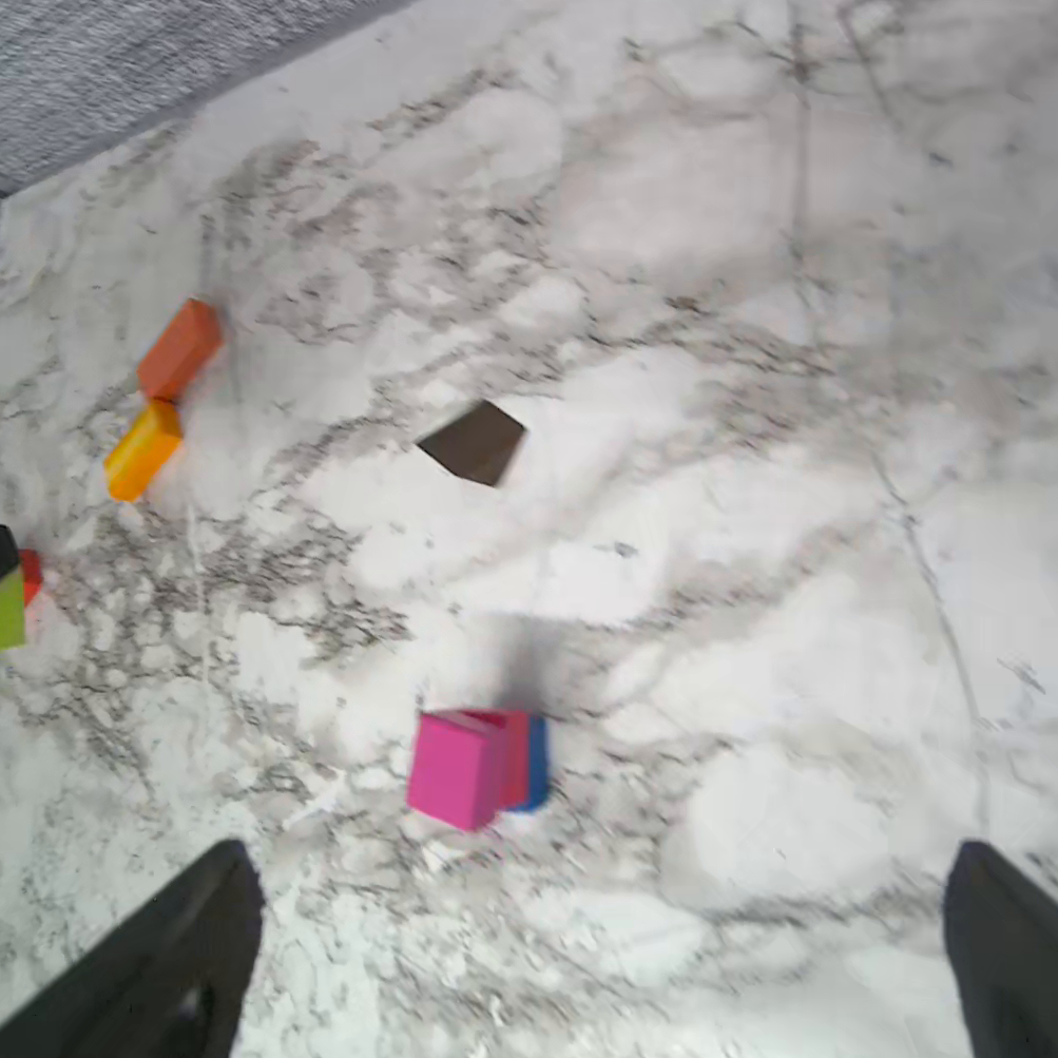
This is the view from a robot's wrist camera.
(1) Any idea how wide the pink block located at (461,746) is?
(a) 2.1 cm (b) 3.3 cm (c) 5.1 cm
Solution: b
(2) Which one is more in the foreground, the pink block located at (461,746) or the dark brown block located at (476,442)?
(a) the dark brown block (b) the pink block
Solution: b
(3) If I'm looking through this camera, how far away is the red block located at (187,345)?
(a) 42.0 cm (b) 29.3 cm (c) 20.5 cm
Solution: a
